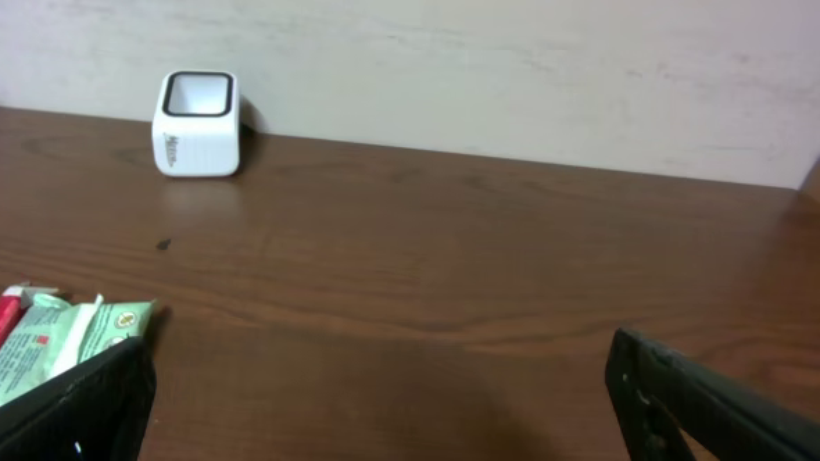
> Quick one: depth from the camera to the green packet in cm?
The z-distance from the camera to the green packet is 26.7 cm.
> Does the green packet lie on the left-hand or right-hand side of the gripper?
In this image, the green packet sits on the gripper's left.
